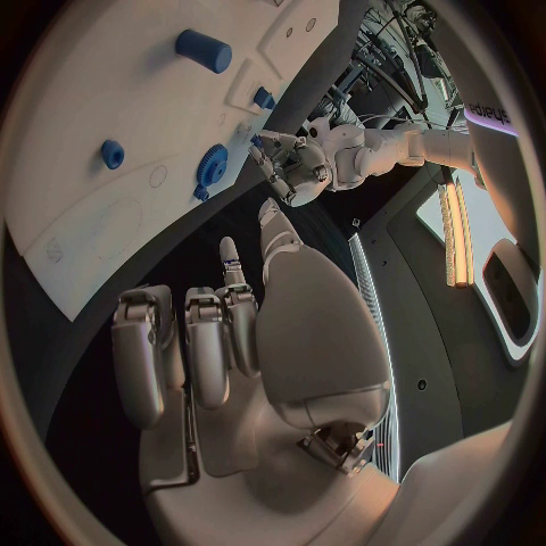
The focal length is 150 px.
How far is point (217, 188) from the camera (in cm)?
30.5
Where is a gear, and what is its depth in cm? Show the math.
Pixel: (212, 166)
Opposite edges: (202, 187), (223, 145)
Size in pixels = √((223 − 202)² + (187 − 145)²) = 47 px
Real size ≈ 6.0 cm
Depth = focal length × real size / size in pixels = 150 × 6.0 / 47 = 19.1 cm
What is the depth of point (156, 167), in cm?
11.7
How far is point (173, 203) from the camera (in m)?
0.186
